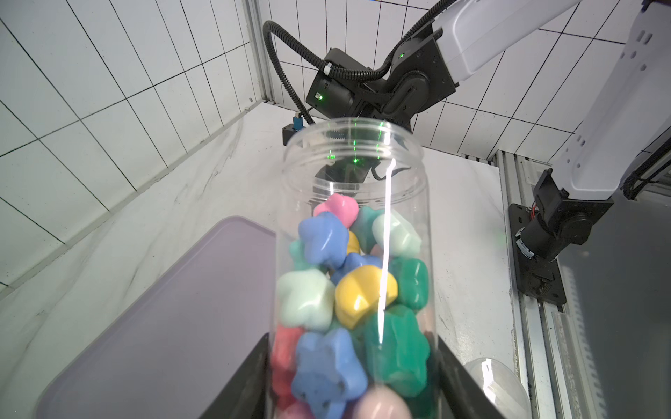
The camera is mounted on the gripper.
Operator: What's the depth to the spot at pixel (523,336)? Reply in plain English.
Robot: Estimated at 0.35 metres.
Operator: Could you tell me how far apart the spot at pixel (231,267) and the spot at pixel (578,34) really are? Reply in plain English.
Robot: The distance is about 0.75 metres.
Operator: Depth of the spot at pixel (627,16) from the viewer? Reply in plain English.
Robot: 0.42 metres, roughly.
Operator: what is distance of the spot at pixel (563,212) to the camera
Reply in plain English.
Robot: 0.34 metres or so.
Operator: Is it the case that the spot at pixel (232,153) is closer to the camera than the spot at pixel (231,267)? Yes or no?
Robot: no
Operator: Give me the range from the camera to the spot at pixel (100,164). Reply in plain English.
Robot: Maybe 0.41 metres.
